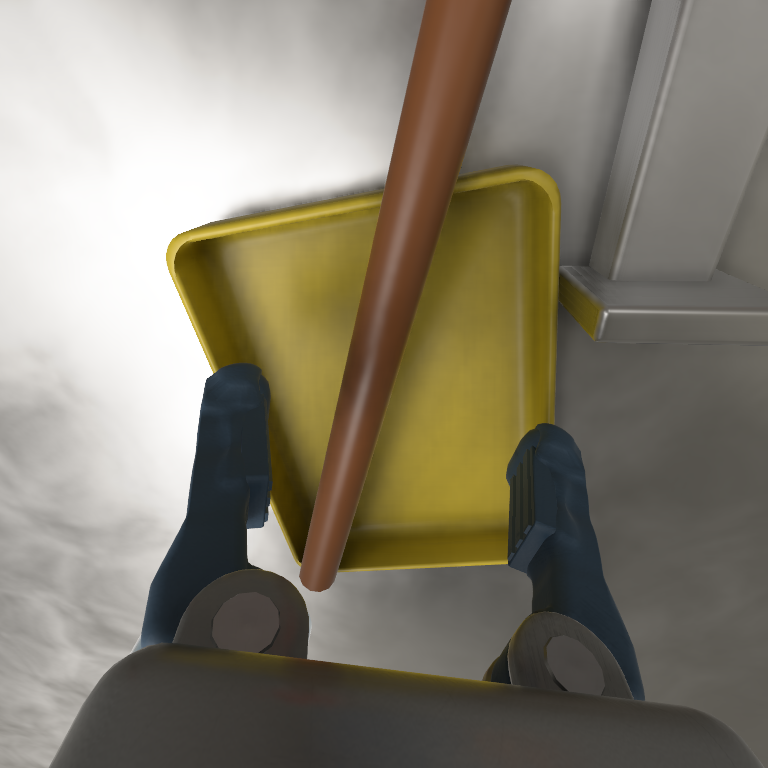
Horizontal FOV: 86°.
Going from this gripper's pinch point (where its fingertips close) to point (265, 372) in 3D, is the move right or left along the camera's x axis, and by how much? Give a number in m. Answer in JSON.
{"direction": "left", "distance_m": 0.049}

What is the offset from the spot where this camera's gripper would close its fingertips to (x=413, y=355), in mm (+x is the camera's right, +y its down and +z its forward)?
(7, -22, 26)

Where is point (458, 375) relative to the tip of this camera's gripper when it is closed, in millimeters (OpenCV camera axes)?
(24, -15, 29)

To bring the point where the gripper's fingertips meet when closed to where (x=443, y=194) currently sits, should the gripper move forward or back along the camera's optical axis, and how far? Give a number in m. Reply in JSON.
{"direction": "back", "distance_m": 0.031}

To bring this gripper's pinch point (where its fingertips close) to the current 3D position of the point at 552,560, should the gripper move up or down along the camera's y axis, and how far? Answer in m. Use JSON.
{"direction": "down", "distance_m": 0.025}

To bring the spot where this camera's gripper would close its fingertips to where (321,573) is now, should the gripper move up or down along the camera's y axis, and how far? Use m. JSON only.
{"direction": "down", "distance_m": 0.065}

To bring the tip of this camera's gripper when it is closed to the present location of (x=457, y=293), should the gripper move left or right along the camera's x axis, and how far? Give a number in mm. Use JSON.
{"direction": "right", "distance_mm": 21}

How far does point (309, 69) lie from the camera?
0.363 feet

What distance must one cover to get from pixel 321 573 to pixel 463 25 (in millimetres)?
174

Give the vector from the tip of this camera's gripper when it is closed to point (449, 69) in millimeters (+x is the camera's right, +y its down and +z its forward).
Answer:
(9, -72, -44)

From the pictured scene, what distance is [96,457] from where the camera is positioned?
0.190 m

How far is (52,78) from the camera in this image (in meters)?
0.116

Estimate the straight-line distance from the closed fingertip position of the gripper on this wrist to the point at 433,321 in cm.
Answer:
4.0

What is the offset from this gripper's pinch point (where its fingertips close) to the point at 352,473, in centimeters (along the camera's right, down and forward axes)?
(-1.4, 1.8, 1.3)

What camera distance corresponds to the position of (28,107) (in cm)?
12.0

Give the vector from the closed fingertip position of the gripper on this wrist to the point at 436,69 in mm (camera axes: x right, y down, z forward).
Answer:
(7, -72, -44)

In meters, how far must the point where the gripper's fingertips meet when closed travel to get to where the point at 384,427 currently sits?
0.044

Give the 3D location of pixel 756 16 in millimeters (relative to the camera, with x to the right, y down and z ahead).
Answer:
(78, -77, 86)
